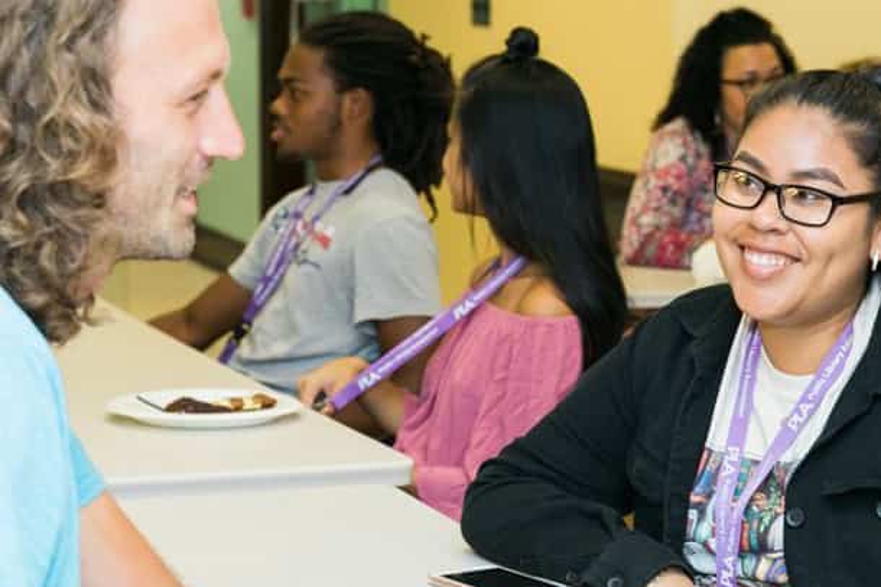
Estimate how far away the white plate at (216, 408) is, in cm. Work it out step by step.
Edges: (106, 408), (302, 408)
True size ≈ 30.9 cm
Size in pixels = 302 − 106 = 196 px
Focal length ≈ 1870 px
Distance = focal length × true size / size in pixels = 1870 × 30.9 / 196 = 294.8 cm
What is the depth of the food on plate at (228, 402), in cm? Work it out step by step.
Edges: (163, 407), (277, 401)
True size ≈ 18.2 cm
Size in pixels = √((277 − 163)² + (407 − 401)²) = 114 px
Distance = focal length × true size / size in pixels = 1870 × 18.2 / 114 = 298.5 cm
